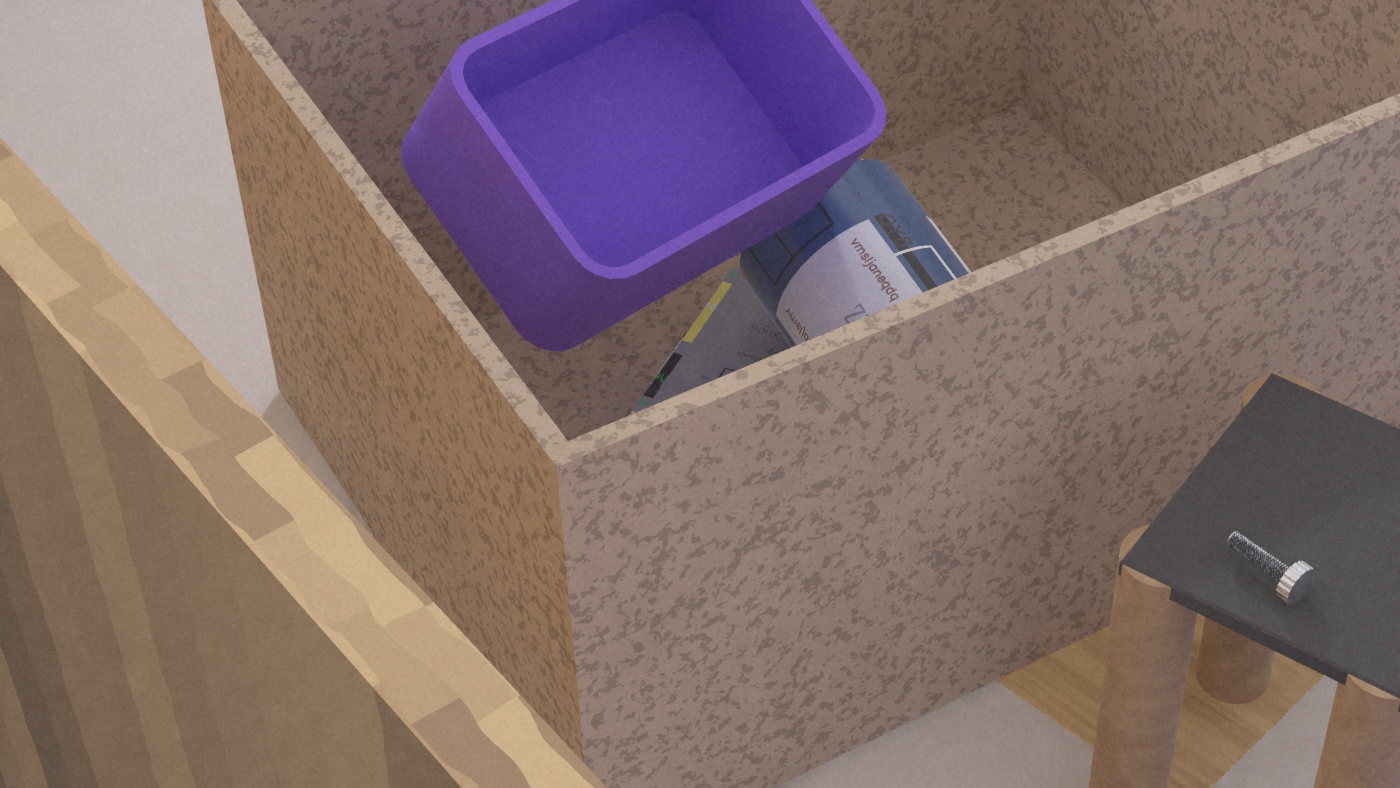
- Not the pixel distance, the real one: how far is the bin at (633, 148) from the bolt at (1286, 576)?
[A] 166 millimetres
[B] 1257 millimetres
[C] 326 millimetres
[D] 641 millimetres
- [C] 326 millimetres
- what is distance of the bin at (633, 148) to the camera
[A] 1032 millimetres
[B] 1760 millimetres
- [A] 1032 millimetres
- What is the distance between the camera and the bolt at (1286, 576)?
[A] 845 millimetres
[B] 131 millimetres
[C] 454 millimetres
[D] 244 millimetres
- [A] 845 millimetres
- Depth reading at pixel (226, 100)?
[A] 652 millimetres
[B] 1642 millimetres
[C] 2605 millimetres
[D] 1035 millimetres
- [D] 1035 millimetres
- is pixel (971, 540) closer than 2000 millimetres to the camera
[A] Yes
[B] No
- [A] Yes
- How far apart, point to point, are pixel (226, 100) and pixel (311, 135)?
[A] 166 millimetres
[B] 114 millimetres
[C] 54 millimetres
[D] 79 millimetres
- [B] 114 millimetres
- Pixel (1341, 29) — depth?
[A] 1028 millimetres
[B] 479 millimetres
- [A] 1028 millimetres
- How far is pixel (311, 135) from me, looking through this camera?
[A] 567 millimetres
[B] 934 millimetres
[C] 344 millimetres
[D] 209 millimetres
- [B] 934 millimetres
